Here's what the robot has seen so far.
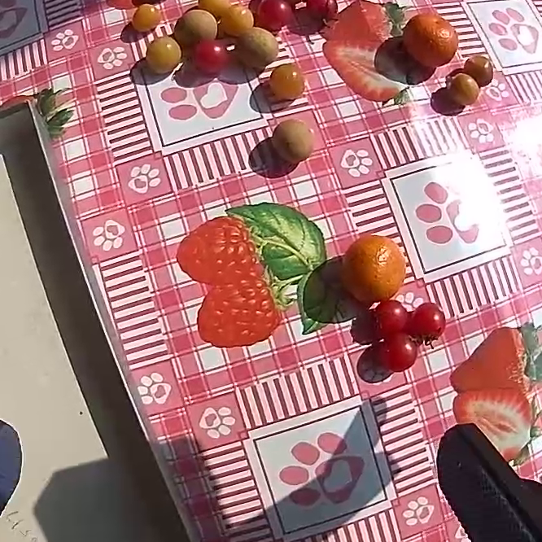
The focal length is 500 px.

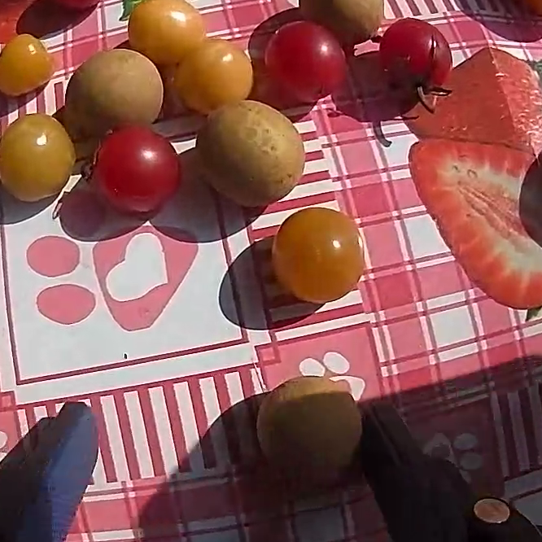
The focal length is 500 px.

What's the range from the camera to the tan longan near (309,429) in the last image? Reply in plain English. The depth of the tan longan near (309,429) in the last image is 4.2 in.
